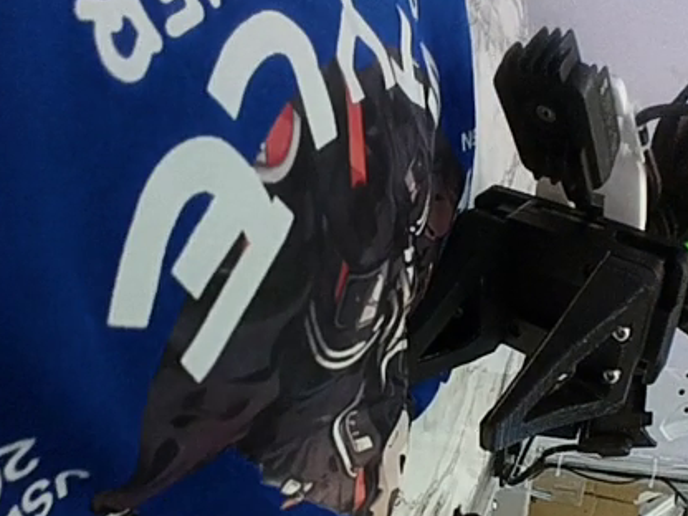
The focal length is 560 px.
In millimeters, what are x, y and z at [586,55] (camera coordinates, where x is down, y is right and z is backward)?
(-235, 288, -586)

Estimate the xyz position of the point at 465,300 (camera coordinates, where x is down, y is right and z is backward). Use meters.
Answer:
(0.018, 0.051, -0.230)

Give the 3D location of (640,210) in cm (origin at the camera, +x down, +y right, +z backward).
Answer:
(-1.8, 11.7, -19.8)

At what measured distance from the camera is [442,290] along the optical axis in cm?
21.0

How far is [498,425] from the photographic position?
167mm

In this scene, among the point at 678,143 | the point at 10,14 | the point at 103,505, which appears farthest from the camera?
the point at 678,143

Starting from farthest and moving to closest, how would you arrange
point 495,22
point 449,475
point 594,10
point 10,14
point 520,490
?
point 520,490 > point 594,10 > point 495,22 > point 449,475 > point 10,14

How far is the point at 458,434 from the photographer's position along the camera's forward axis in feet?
1.083

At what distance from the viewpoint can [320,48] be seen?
11.2 centimetres

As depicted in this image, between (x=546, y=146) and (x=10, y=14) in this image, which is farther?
(x=546, y=146)

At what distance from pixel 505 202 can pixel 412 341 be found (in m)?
0.084

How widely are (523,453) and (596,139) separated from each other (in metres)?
0.456

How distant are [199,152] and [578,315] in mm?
140

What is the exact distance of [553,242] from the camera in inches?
8.29

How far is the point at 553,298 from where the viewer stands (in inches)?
8.55

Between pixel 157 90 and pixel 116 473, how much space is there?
6.1cm

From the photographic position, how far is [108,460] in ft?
0.256

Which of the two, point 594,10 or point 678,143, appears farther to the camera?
point 594,10

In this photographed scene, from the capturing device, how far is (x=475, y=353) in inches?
9.24

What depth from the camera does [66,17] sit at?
2.46 inches

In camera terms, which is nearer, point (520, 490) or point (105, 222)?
point (105, 222)

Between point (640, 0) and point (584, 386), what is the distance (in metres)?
0.548
